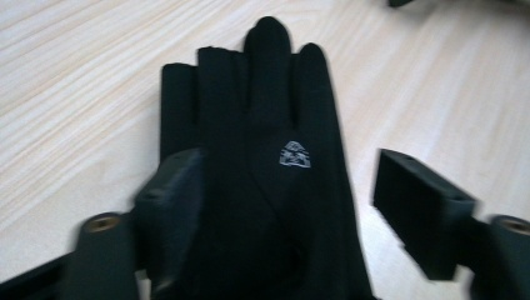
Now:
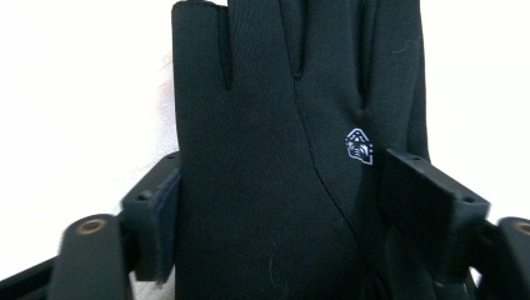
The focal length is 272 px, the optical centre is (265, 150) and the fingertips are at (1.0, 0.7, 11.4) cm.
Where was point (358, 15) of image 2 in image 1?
[288, 79]
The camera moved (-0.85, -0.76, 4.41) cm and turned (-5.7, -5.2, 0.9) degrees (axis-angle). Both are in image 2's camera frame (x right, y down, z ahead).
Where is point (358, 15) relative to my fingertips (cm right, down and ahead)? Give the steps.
In image 1: (288, 79)
Lens distortion: small
Without the rotation = (288, 79) rotated by (5.7, 5.2, -0.9) degrees = (313, 48)
Disparity in x = 313 - 358 = -45 px
Pixels from centre = 313 - 265 = 48 px
Depth = (focal length · move right - pixels from centre · move ahead) / disparity = (272 · (-0.85) - 48 · 4.41) / (-45) = (-231.2 - 211.68) / (-45) = -442.88 / (-45) = 9.8 cm
Right of the camera = (x - centre x) · depth / focal length = (358 - 265) · 9.8 / 272 = 3.4 cm
Down from the camera = (y - centre y) · depth / focal length = (15 - 150) · 9.8 / 272 = -4.9 cm
Offset = (right, down, depth) - fingertips = (3.4, -4.9, 9.8) - (1.0, 0.7, 11.4) = (2.4, -5.6, -1.6) cm
Between the fingers? no
